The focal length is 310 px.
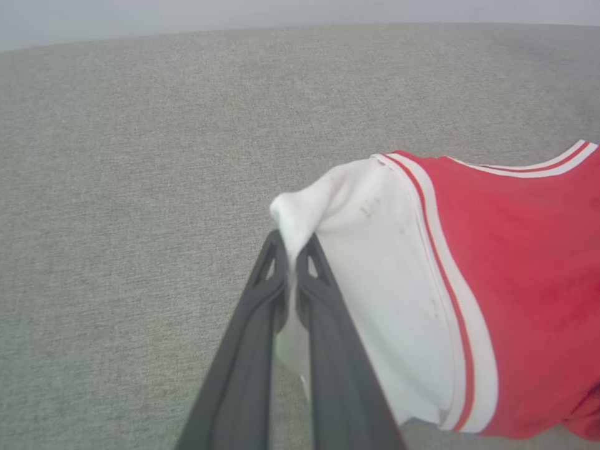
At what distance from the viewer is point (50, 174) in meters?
0.222

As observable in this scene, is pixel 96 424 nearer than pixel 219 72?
Yes

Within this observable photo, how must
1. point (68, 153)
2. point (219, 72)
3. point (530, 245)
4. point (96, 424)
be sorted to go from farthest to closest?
point (219, 72) → point (68, 153) → point (530, 245) → point (96, 424)

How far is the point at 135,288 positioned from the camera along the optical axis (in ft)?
0.605

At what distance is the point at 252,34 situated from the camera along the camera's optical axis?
13.11 inches

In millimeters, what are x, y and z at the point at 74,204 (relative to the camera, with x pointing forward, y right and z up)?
(211, -156, 14)

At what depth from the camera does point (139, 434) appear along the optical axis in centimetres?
15.5

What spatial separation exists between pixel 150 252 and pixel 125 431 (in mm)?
97

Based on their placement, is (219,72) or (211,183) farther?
(219,72)

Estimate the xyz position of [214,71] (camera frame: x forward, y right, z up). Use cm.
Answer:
(29.0, -8.3, 14.8)

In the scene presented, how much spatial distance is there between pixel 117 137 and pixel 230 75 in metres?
0.116

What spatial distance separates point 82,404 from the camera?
15.9cm

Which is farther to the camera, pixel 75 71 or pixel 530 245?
pixel 75 71

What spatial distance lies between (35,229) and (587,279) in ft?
1.122

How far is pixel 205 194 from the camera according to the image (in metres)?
0.216

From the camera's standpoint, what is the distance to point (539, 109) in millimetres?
278

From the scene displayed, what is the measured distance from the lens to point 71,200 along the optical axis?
0.694 feet

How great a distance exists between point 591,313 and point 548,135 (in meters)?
0.178

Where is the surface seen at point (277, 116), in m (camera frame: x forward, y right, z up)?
(0.257, -0.019, 0.092)

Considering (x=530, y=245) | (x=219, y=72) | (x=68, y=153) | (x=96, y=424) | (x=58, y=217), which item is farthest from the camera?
(x=219, y=72)

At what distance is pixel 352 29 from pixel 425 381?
0.369 m

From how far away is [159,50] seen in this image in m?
0.316

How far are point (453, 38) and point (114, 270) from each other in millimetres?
420
